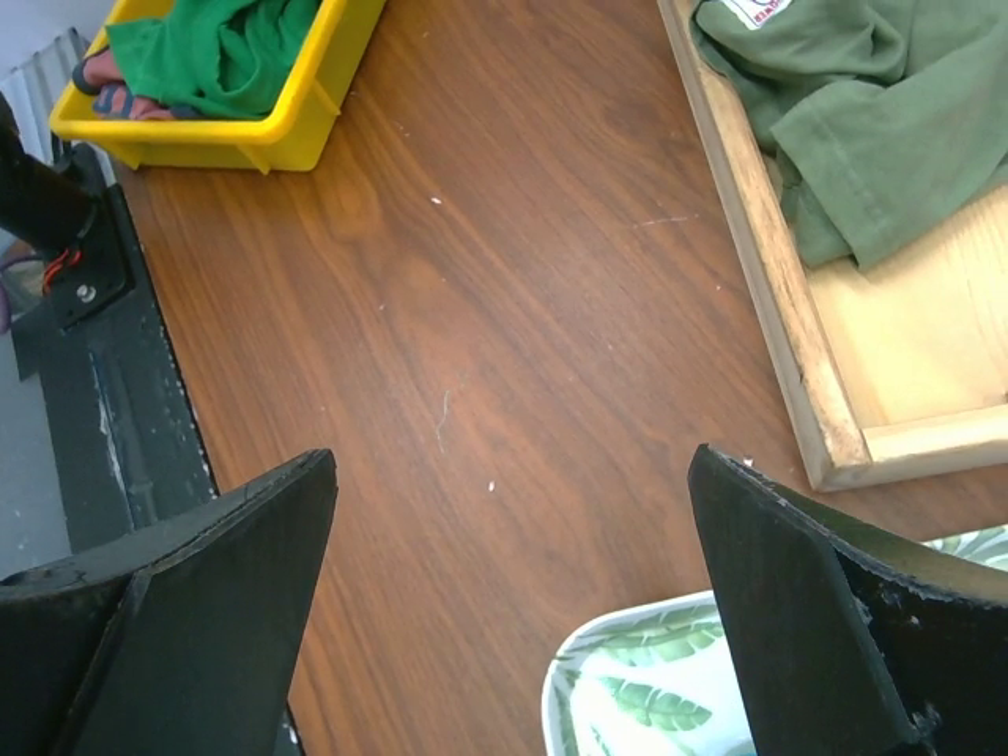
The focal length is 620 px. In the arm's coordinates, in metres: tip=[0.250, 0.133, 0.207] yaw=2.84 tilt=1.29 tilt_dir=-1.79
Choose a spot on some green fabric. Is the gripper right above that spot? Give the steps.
Green fabric: at (876, 98)
Spot straight below the gripper: (619, 561)
Offset right in the image ≈ 0.148 m
Offset up in the image ≈ 0.202 m
Image right, in the arm's axes = (cos(yaw), sin(yaw)) = (cos(2.84), sin(2.84)) = (-0.955, 0.297)
Image up, in the arm's axes = (-sin(yaw), cos(yaw)) = (-0.297, -0.955)
Move = offset right × image right + offset up × image up = 0.148 × (-0.955, 0.297) + 0.202 × (-0.297, -0.955) = (-0.201, -0.149) m
New position = tip + move = (0.250, 0.133) + (-0.201, -0.149) = (0.049, -0.016) m
Length of the move = √((-0.201)² + (-0.149)²) = 0.250 m
Lined up (within 0.02 m)? 0.250 ≥ 0.02, so no
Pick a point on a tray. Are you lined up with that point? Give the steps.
Tray: at (890, 353)
Spot straight below the gripper: (619, 561)
Offset right in the image ≈ 0.147 m
Offset up in the image ≈ 0.097 m
Image right, in the arm's axes = (cos(yaw), sin(yaw)) = (cos(2.84), sin(2.84)) = (-0.955, 0.297)
Image up, in the arm's axes = (-sin(yaw), cos(yaw)) = (-0.297, -0.955)
Move = offset right × image right + offset up × image up = 0.147 × (-0.955, 0.297) + 0.097 × (-0.297, -0.955) = (-0.169, -0.049) m
New position = tip + move = (0.250, 0.133) + (-0.169, -0.049) = (0.081, 0.084) m
Length of the move = √((-0.169)² + (-0.049)²) = 0.176 m
Lined up (within 0.02 m)? 0.176 ≥ 0.02, so no
